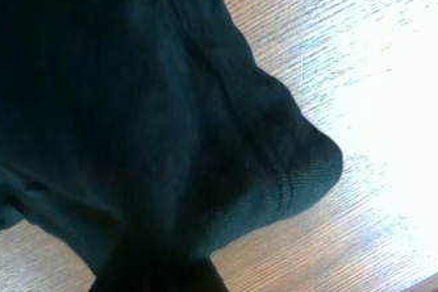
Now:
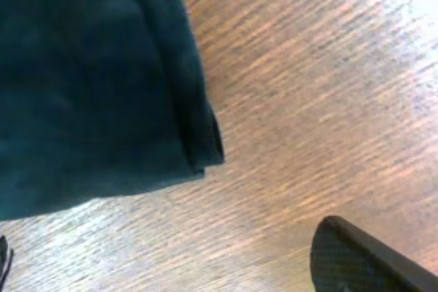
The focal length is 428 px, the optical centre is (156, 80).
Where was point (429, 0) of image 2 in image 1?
[311, 74]
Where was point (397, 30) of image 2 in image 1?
[298, 87]
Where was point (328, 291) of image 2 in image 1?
on the gripper
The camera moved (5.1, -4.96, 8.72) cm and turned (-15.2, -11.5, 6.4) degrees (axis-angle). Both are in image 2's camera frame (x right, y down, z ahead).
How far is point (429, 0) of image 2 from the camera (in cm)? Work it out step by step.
Same point in image 1: (311, 74)
Lens distortion: small
With the camera's turn undone = (311, 74) rotated by (15.2, 11.5, -6.4) degrees = (420, -76)
Parallax in y = -76 - 0 = -76 px
Pixels from centre = -76 - 80 = -156 px
Depth = (focal length * move down - pixels from centre * move ahead) / parallax = (428 * (-4.96) - (-156) * 8.72) / (-76) = (-2122.88 - (-1360.32)) / (-76) = -762.56 / (-76) = 10.0 cm
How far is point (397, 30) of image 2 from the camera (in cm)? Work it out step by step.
Same point in image 1: (298, 87)
Lens distortion: small
With the camera's turn undone = (298, 87) rotated by (15.2, 11.5, -6.4) degrees = (403, -58)
Parallax in y = -58 - 30 = -88 px
Pixels from centre = -58 - 80 = -138 px
Depth = (focal length * move down - pixels from centre * move ahead) / parallax = (428 * (-4.96) - (-138) * 8.72) / (-88) = (-2122.88 - (-1203.36)) / (-88) = -919.52 / (-88) = 10.4 cm
